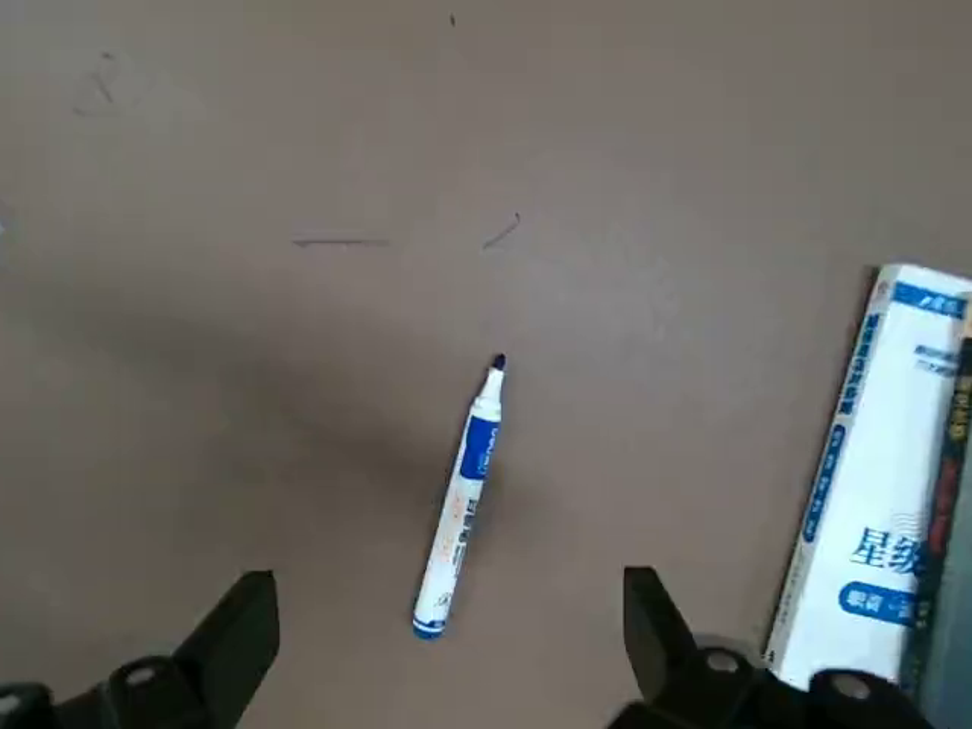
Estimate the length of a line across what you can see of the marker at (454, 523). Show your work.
Physical size ≈ 13.7 cm
Edges: (423, 638), (502, 354)
Apparent size = √((502 - 423)² + (638 - 354)²) = 295 px
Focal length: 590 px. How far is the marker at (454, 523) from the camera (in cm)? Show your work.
Distance = focal length · physical size / apparent size = 590 · 13.7 / 295 = 27.4 cm
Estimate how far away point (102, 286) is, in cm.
26.8
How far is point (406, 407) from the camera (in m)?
0.276
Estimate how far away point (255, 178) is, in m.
0.267
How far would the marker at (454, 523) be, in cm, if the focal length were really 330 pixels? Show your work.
Distance = focal length · physical size / apparent size = 330 · 13.7 / 295 = 15.3 cm
